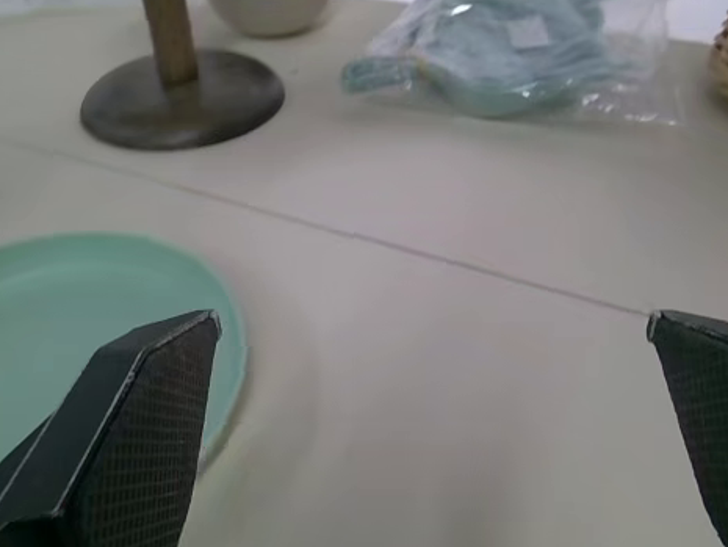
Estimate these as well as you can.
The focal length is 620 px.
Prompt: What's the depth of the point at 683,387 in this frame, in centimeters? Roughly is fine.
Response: approx. 9cm

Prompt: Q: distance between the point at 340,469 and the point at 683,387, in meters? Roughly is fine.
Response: approx. 0.17m

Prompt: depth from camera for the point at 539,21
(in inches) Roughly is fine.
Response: approx. 19in

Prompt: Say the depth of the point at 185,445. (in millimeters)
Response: approx. 84mm

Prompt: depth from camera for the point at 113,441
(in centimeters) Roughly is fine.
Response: approx. 6cm

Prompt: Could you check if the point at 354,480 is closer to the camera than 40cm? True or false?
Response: true

